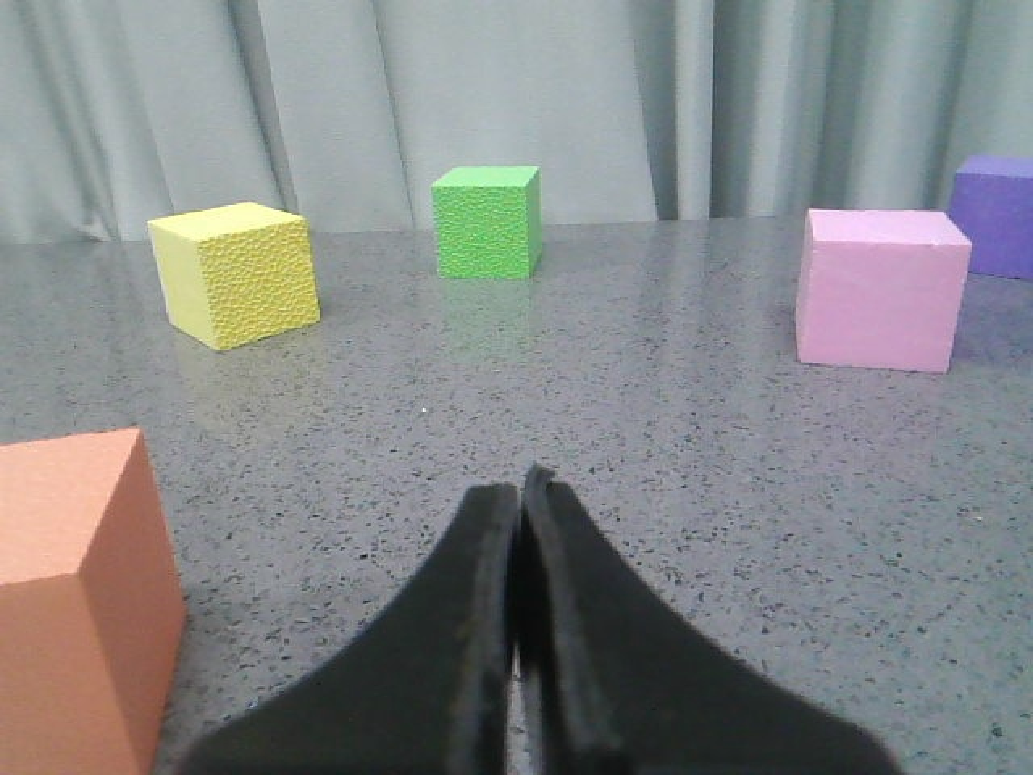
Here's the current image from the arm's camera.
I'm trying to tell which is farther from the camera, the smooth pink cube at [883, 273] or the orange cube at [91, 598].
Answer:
smooth pink cube
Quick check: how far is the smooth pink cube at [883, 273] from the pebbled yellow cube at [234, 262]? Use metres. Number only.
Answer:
0.308
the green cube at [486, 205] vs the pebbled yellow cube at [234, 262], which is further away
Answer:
green cube
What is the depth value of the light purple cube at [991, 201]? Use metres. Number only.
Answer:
0.462
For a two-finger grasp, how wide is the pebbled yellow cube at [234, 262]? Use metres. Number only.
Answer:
0.082
